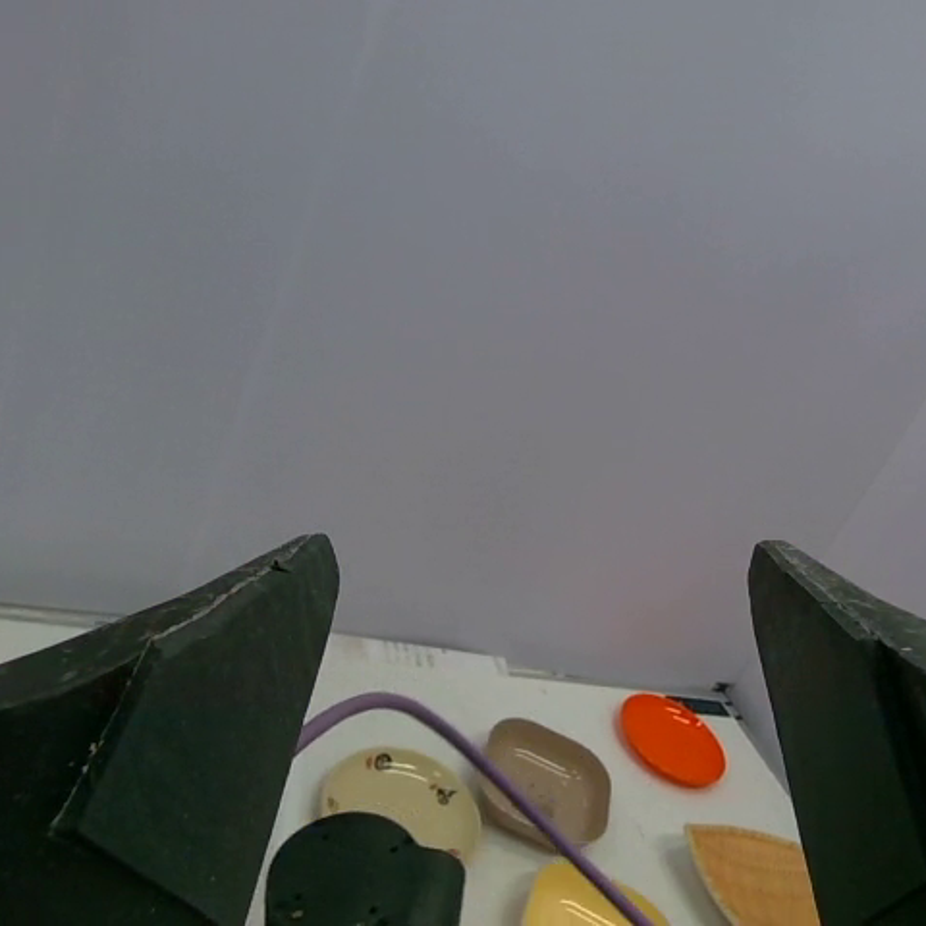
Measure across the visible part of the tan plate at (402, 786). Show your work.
Real span: about 14.6 cm
Edge pixels: (331, 773), (478, 817)
Apparent span = sqrt((478 - 331)^2 + (817 - 773)^2) = 153 px
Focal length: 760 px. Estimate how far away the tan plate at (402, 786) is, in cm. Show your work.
Depth = focal length * real span / apparent span = 760 * 14.6 / 153 = 72.5 cm
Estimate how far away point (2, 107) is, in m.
0.549
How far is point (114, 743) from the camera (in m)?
0.079
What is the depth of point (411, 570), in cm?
89.0
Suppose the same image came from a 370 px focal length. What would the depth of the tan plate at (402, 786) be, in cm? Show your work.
Depth = focal length * real span / apparent span = 370 * 14.6 / 153 = 35.3 cm
